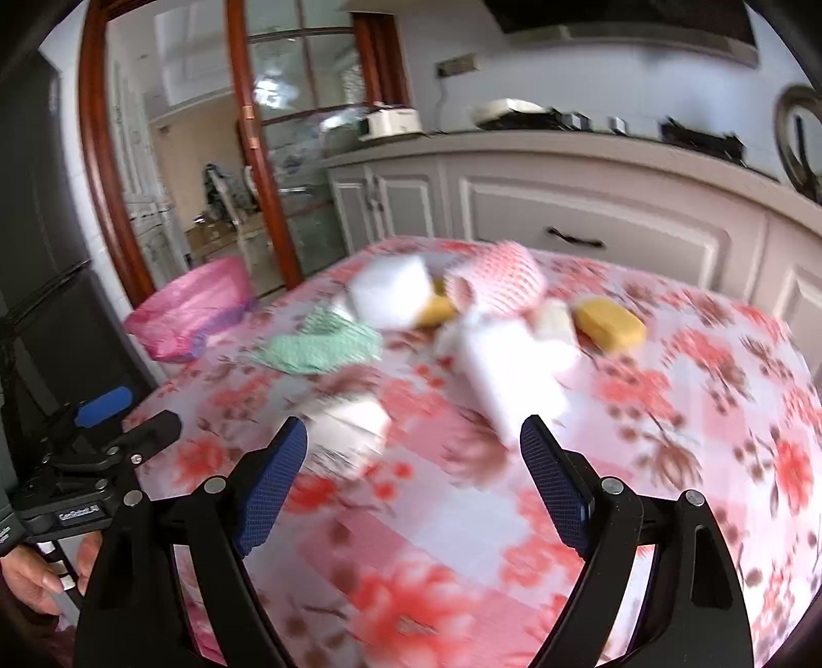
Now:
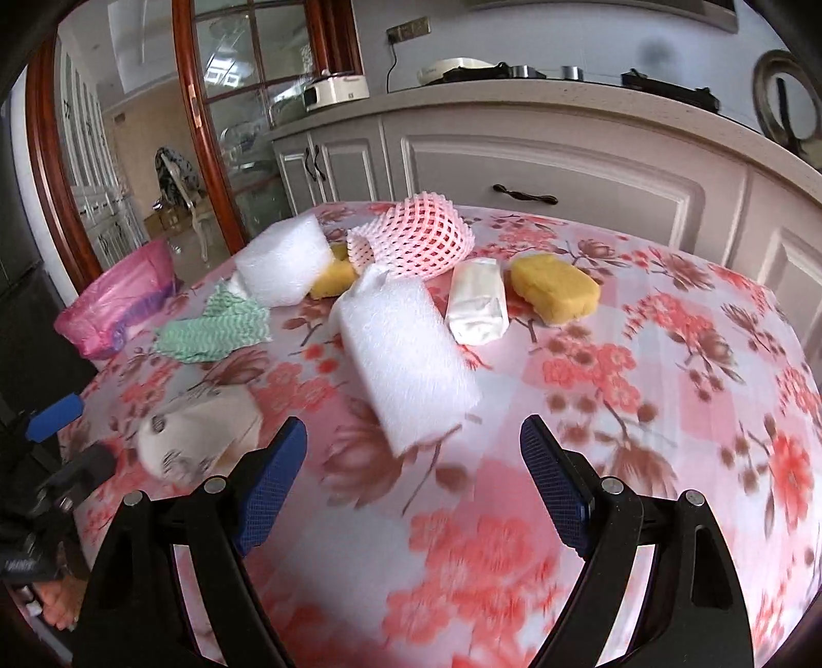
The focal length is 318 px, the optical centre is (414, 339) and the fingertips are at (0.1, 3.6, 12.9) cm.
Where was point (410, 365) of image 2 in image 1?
[518, 383]
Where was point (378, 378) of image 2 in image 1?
[496, 390]
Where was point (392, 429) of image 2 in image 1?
[504, 430]
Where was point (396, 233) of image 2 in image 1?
[489, 276]
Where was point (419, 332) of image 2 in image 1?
[525, 359]
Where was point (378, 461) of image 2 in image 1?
[489, 453]
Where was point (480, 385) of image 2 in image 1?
[568, 399]
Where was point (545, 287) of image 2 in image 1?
[603, 324]
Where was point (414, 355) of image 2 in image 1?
[521, 376]
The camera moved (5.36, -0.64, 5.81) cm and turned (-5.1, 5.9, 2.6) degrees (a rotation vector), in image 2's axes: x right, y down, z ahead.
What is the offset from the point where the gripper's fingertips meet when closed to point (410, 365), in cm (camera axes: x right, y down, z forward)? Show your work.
Same point in image 1: (518, 383)
Lens distortion: too large to triangulate
Estimated depth ≈ 15.8 cm
Right of the camera = (x - centre x) × depth / focal length = (410 - 414) × 15.8 / 318 = -0.2 cm
Down from the camera = (y - centre y) × depth / focal length = (365 - 339) × 15.8 / 318 = 1.3 cm
From the fingertips = (right, down, depth) - fingertips = (-0.2, 1.3, 15.8) - (0.1, 3.6, 12.9) = (-0.3, -2.3, 2.9) cm
If I closed now, would that point be between the fingertips? no
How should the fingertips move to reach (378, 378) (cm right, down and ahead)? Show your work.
Same point in image 1: (496, 390)
Lens distortion: small
Corrected for the turn = (496, 390) rotated by (5.1, -5.9, -2.6) degrees = (463, 358)
Disparity in x = 463 - 378 = 85 px
Pixels from centre = 463 - 414 = 49 px
Depth = (focal length × move right - pixels from centre × move ahead) / disparity = (318 × 5.36 - 49 × 5.81) / 85 = (1704.48 - 284.69) / 85 = 1419.79 / 85 = 16.7 cm
Right of the camera = (x - centre x) × depth / focal length = (378 - 414) × 16.7 / 318 = -1.9 cm
Down from the camera = (y - centre y) × depth / focal length = (378 - 339) × 16.7 / 318 = 2.0 cm
From the fingertips = (right, down, depth) - fingertips = (-1.9, 2.0, 16.7) - (0.1, 3.6, 12.9) = (-2.0, -1.6, 3.8) cm
If I closed now, would that point be between the fingertips? no
